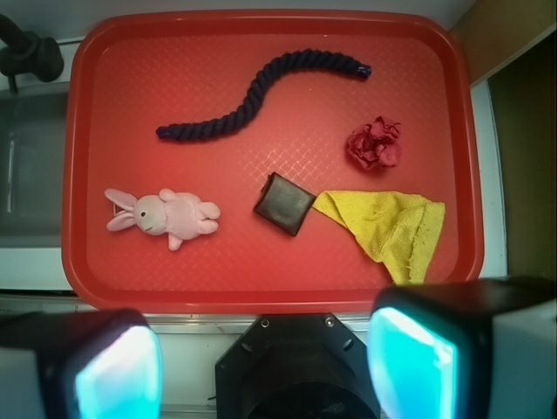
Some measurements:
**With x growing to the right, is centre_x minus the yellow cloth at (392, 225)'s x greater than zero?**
No

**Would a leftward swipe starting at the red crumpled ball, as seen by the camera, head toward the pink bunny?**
Yes

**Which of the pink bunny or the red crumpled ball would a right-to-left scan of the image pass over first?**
The red crumpled ball

